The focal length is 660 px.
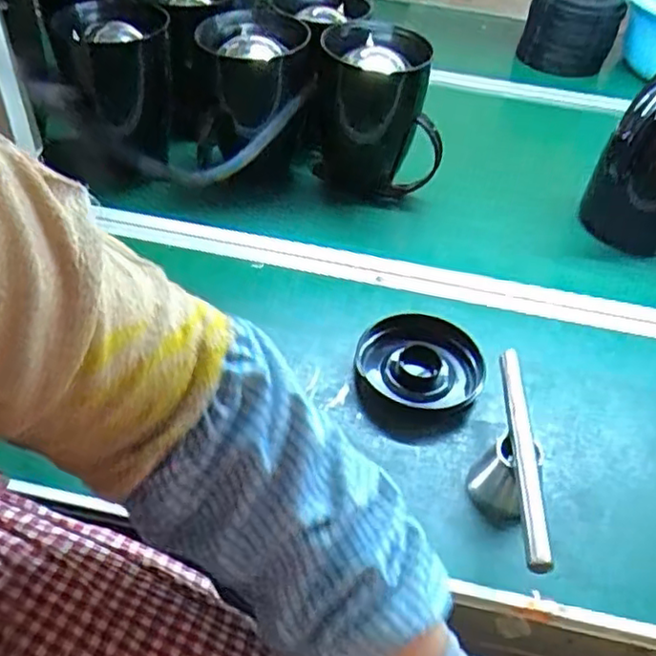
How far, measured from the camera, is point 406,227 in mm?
871

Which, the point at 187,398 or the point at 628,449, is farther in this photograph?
the point at 628,449

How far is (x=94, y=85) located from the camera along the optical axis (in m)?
0.796

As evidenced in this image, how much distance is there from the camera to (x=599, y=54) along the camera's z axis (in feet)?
4.442

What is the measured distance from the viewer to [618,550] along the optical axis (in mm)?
539

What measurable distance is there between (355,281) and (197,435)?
0.447 metres

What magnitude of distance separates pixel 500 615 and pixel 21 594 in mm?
344

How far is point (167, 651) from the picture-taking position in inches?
14.54

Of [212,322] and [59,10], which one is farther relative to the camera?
[59,10]

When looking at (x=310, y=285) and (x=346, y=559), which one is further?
(x=310, y=285)

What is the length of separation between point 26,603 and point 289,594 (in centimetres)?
15.2

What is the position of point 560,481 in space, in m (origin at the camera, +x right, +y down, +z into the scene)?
(0.204, 0.135, 0.579)

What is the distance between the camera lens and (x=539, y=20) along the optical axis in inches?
48.22

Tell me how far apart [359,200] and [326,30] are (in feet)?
0.698

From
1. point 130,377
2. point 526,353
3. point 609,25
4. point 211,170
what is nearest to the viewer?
point 130,377

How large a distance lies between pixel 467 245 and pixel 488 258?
3.5cm

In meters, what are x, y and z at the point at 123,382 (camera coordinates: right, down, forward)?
(-0.092, 0.025, 0.298)

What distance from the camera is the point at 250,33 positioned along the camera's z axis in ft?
2.544

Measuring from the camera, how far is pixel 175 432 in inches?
12.69

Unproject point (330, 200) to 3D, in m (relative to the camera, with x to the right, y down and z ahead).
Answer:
(0.004, -0.177, 0.910)

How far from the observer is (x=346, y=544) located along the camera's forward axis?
350mm

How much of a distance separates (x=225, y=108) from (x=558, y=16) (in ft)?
2.361

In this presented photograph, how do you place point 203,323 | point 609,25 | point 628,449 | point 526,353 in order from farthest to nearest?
point 609,25 > point 526,353 > point 628,449 > point 203,323
